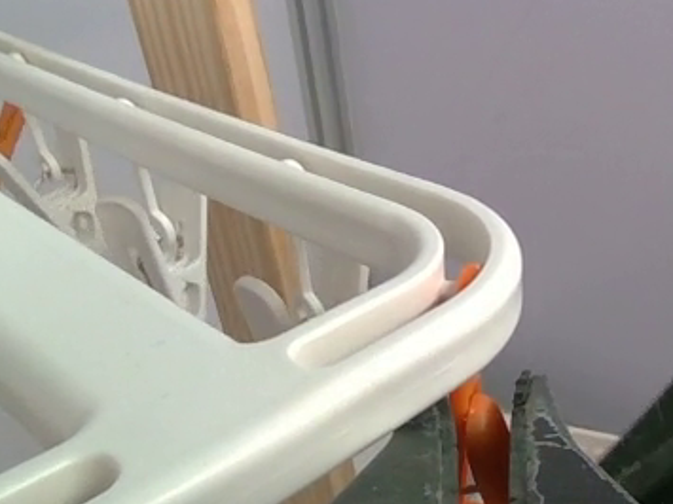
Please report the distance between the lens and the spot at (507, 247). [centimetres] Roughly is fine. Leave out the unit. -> 13
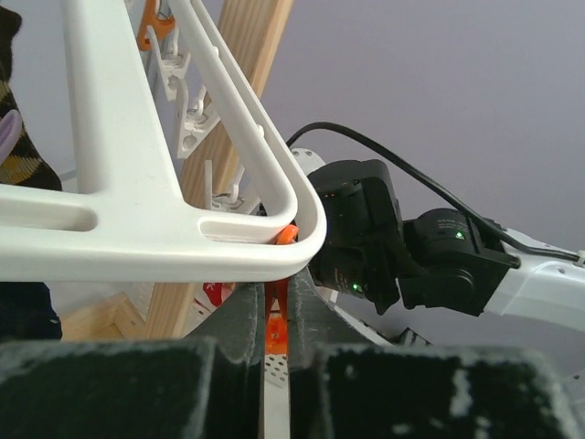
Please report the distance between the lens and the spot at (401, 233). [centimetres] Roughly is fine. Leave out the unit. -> 31
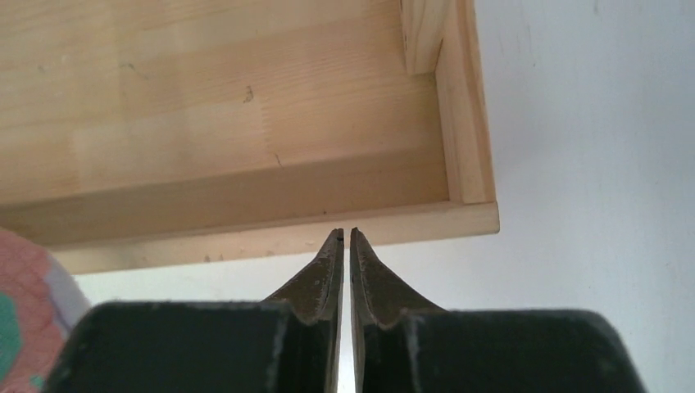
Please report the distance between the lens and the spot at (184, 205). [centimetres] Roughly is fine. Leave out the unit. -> 24
